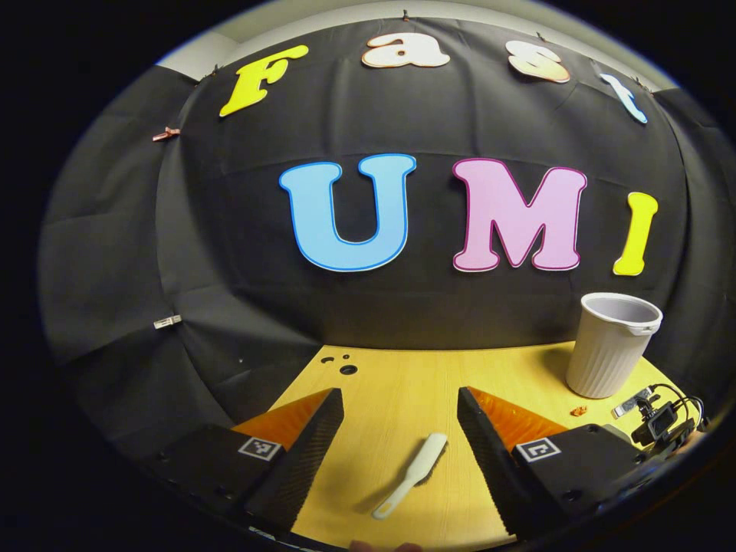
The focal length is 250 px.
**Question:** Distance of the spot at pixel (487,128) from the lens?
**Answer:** 39.4 centimetres

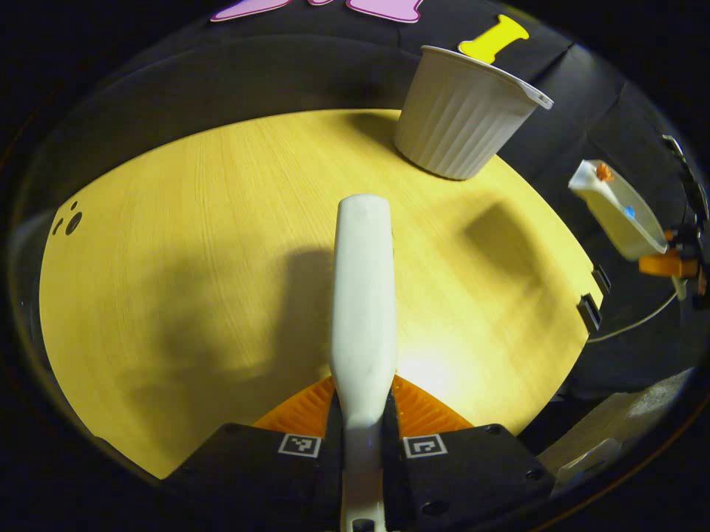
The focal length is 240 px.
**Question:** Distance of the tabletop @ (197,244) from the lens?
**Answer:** 17.8 centimetres

